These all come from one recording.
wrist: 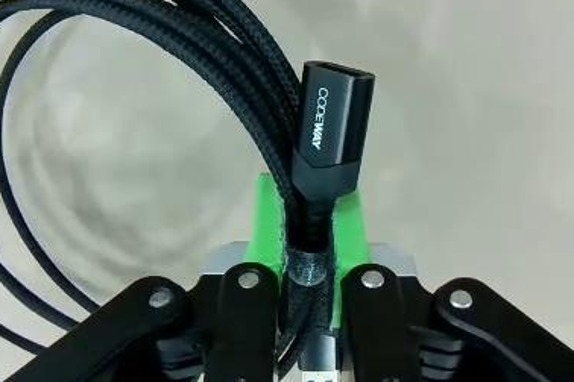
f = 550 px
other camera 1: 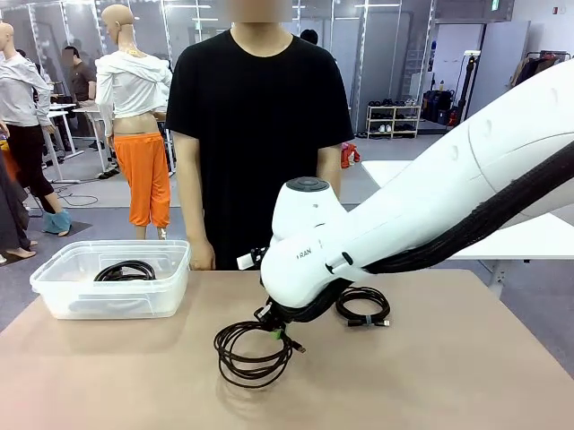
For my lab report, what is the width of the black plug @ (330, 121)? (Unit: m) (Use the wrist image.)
0.016 meters
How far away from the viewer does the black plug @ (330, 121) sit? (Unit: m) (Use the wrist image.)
0.131 meters
